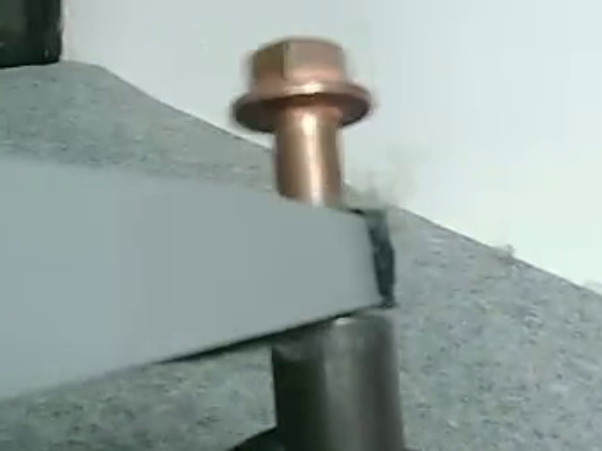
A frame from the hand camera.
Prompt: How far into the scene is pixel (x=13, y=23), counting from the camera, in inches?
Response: Looks like 29.5 in.

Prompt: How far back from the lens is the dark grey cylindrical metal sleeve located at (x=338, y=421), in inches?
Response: Somewhere near 4.1 in.

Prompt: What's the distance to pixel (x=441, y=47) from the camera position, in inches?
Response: About 19.9 in.

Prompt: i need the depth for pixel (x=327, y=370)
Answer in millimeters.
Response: I'd estimate 106 mm.

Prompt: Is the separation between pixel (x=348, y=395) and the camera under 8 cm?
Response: no

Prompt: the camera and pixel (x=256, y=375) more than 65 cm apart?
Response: no

